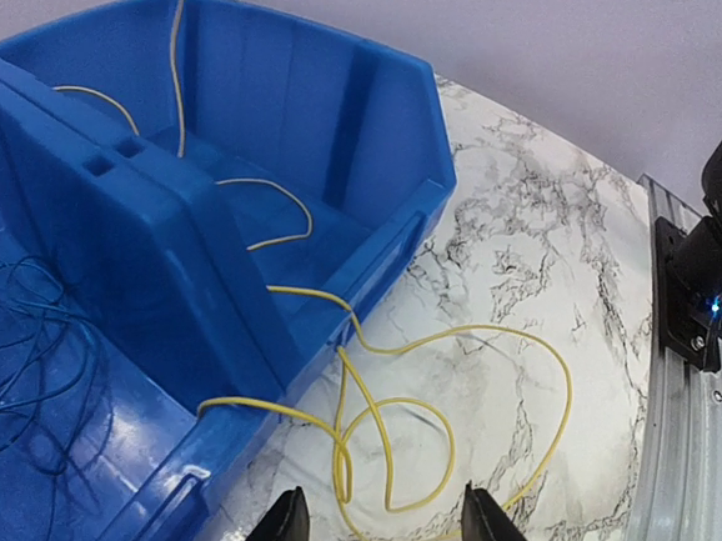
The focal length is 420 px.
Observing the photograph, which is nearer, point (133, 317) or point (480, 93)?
point (133, 317)

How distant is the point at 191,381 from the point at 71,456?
75 millimetres

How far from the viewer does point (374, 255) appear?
0.571 ft

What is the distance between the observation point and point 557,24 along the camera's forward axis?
1.383ft

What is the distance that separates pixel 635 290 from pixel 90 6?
71.8 cm

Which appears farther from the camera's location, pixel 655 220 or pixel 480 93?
pixel 480 93

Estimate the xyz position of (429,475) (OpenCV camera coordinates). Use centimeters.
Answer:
(3.0, 9.0, 17.0)

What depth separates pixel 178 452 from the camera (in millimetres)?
107

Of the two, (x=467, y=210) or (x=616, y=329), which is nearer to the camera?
(x=616, y=329)

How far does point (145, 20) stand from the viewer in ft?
0.738

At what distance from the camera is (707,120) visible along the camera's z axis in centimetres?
37.9

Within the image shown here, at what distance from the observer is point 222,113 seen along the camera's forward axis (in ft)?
0.872

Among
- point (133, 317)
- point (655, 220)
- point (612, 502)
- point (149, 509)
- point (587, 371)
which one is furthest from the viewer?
point (655, 220)

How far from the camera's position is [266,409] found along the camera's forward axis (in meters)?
0.120

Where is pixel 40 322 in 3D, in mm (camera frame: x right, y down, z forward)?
(-164, 24, 172)

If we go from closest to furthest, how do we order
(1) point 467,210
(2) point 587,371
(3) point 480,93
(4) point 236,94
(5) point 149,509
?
(5) point 149,509
(2) point 587,371
(4) point 236,94
(1) point 467,210
(3) point 480,93

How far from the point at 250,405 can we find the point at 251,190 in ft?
0.593

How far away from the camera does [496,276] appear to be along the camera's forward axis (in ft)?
0.863

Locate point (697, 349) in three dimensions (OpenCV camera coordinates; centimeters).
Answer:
(26.3, 5.9, 25.3)

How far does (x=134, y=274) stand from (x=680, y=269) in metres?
0.396

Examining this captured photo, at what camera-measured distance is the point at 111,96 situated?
0.236m

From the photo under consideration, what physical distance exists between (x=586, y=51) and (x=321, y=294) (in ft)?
1.590

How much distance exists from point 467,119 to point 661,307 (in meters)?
0.268
